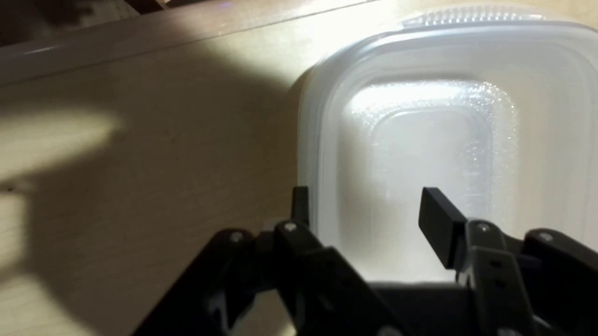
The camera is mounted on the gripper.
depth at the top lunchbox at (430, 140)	23.9 centimetres
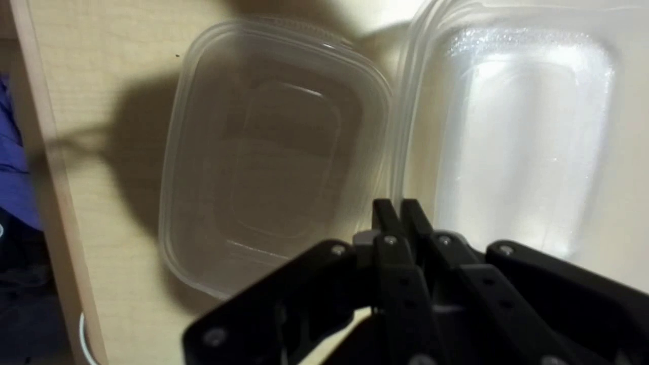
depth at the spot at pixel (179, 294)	35.7 centimetres
